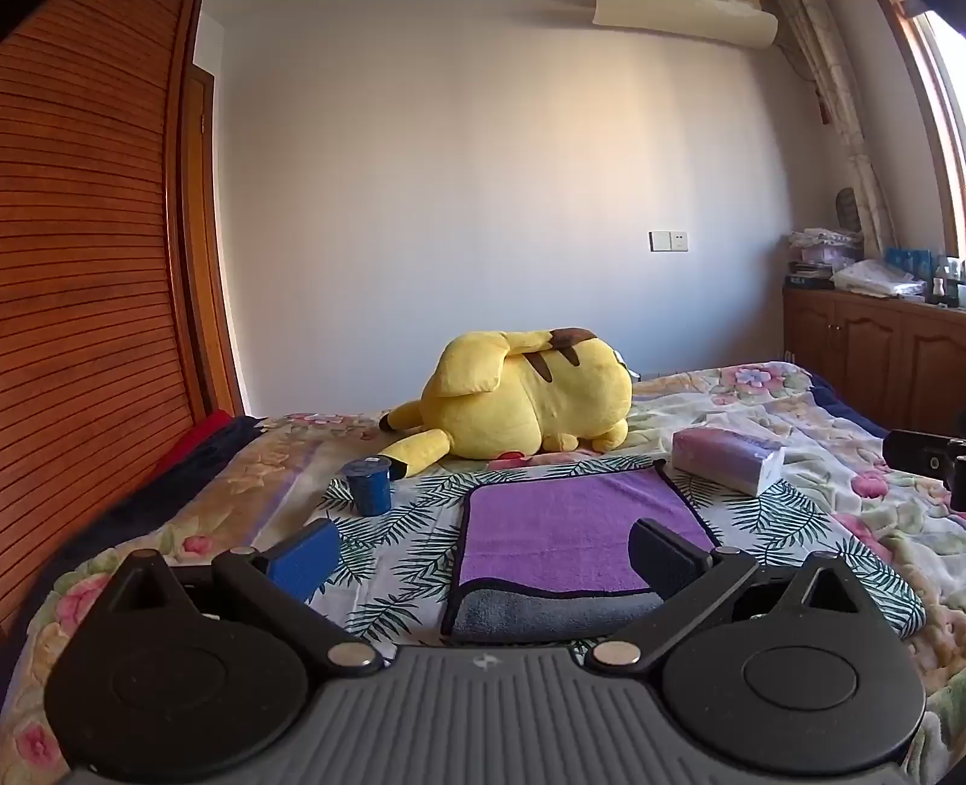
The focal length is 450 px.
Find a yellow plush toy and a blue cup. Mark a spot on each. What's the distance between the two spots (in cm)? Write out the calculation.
Yellow plush toy: pixel (498, 394), depth: about 75.6 cm
Blue cup: pixel (367, 475), depth: about 56.4 cm
Difference in the image plane: about 20.8 cm
Depth difference = 75.6 - 56.4 = 19.2 cm
Straight-line distance = sqrt(difference in the image plane^2 + depth difference^2) = sqrt(20.8^2 + 19.2^2) = 28.3 cm
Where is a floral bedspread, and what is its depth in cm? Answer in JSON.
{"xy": [273, 486], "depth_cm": 67.9}
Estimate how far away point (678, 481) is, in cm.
58.7
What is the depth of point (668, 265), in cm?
166.0
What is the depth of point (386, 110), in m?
1.483
